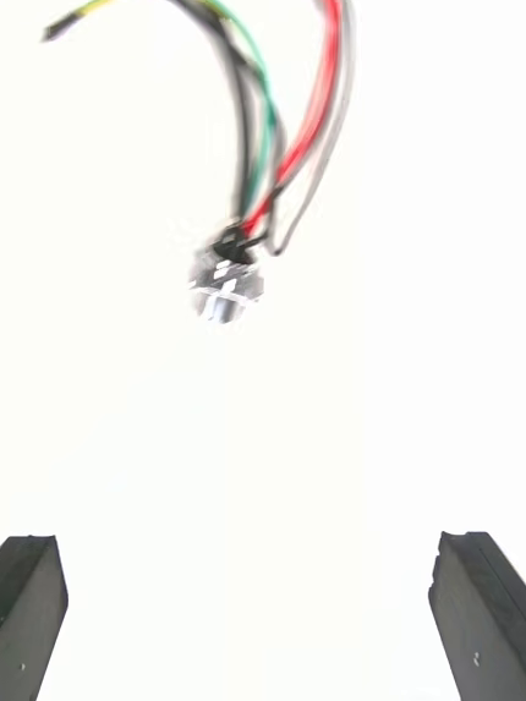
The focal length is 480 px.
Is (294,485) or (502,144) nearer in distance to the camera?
(502,144)

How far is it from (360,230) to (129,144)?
0.114 metres

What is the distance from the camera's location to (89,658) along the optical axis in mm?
293

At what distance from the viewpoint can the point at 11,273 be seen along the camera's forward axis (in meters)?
0.235

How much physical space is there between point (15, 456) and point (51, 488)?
0.086 ft

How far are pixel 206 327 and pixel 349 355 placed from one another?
0.072 metres

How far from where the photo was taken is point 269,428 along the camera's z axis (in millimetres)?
250

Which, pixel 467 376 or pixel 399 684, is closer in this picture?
pixel 467 376

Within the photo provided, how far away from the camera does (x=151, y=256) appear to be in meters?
0.230

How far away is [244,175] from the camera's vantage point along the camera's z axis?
21.7 centimetres

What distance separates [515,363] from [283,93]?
0.554 feet

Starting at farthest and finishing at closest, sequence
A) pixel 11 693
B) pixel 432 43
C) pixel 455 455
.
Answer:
pixel 455 455 > pixel 432 43 > pixel 11 693

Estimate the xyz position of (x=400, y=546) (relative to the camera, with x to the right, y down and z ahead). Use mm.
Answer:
(75, 107, 264)

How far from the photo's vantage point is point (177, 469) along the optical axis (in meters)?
0.258

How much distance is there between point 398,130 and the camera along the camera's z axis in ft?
0.689

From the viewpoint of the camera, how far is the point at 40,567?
90 millimetres

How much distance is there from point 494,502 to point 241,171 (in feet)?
0.698

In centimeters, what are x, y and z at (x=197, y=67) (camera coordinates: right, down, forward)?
(-2.9, -12.6, 20.7)

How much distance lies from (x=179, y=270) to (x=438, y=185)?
127 mm

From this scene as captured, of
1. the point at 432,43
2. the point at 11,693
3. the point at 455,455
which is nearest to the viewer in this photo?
the point at 11,693

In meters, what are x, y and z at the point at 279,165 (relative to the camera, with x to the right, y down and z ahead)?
(0.007, -0.084, 0.214)

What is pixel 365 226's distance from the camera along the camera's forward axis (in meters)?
0.221
